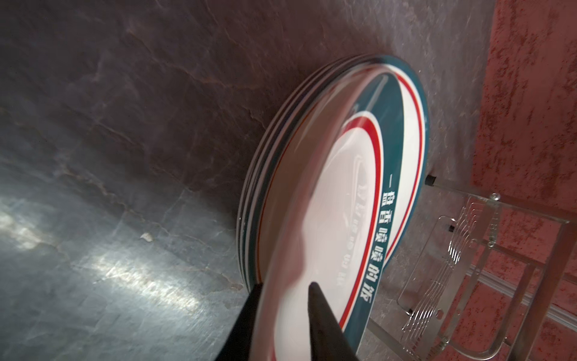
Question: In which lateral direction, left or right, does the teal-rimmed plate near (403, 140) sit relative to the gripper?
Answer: Right

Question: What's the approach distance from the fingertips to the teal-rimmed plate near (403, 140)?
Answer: 10.4 centimeters

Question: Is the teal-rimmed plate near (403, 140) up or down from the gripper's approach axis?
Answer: Up

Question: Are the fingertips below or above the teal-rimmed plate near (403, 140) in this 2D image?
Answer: Below

